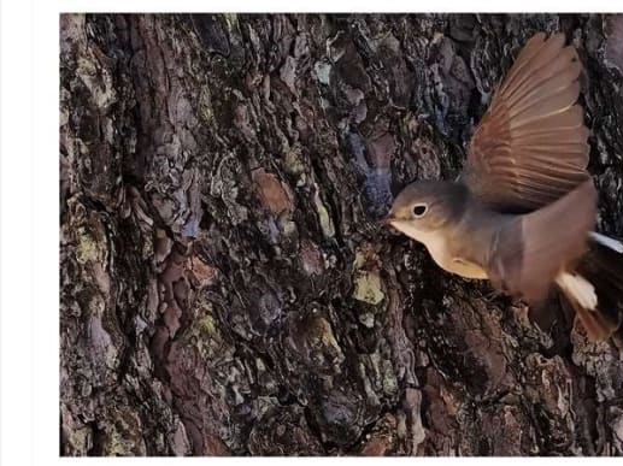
Does a 3 in opening suffice to grasp the small brown bird located at [530, 201] across its width? (yes/no) -> no
depth from camera for the small brown bird located at [530, 201]
[inches] -> 25.3 in, roughly.
